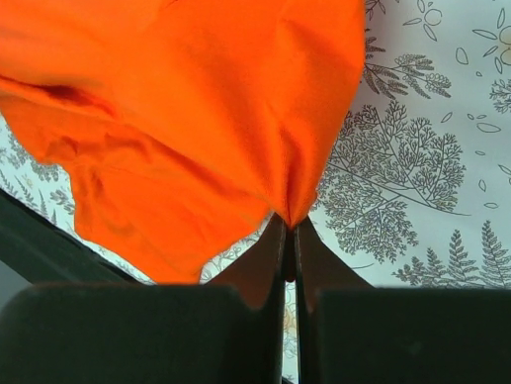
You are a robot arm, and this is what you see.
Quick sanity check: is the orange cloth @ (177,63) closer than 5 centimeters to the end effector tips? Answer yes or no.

no

